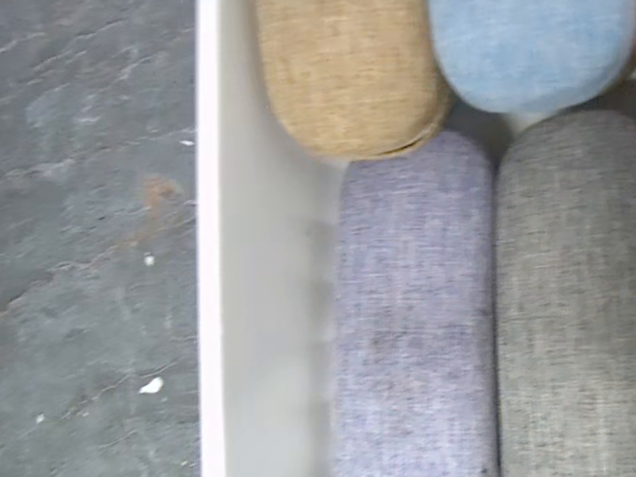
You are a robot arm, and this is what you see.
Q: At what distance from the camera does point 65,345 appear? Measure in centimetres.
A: About 34.6cm.
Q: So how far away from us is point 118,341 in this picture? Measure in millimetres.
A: About 332mm.
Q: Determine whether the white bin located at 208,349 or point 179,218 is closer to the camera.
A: The white bin located at 208,349.
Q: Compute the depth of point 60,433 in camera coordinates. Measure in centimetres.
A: About 34.3cm.
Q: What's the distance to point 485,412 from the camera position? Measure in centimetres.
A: About 20.6cm.
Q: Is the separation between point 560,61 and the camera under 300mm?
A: Yes.
